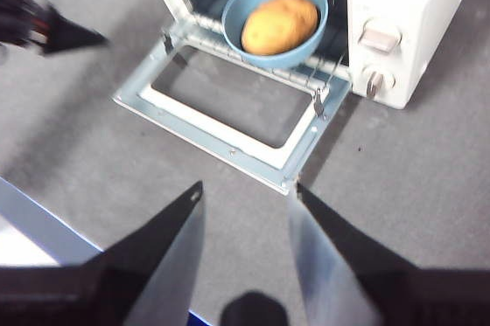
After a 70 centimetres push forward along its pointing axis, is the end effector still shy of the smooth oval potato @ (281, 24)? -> No
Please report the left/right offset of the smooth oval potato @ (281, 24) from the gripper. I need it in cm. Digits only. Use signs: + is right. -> +3.8
